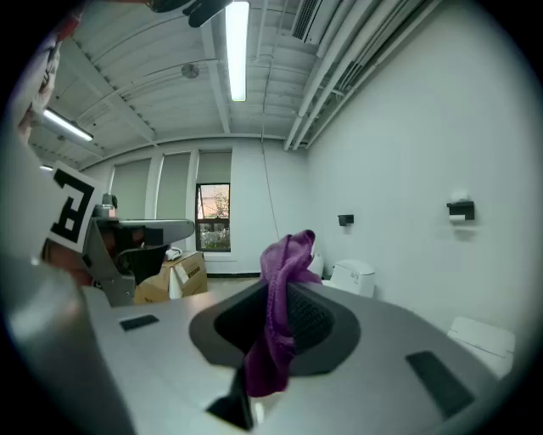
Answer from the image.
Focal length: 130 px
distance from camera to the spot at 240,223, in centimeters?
227.9 cm, roughly.

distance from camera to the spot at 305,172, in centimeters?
252.9 cm, roughly.

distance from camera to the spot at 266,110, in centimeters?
181.8 cm, roughly.

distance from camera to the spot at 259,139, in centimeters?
242.2 cm, roughly.

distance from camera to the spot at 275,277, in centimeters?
9.9 cm, roughly.

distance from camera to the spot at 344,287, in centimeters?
98.9 cm, roughly.

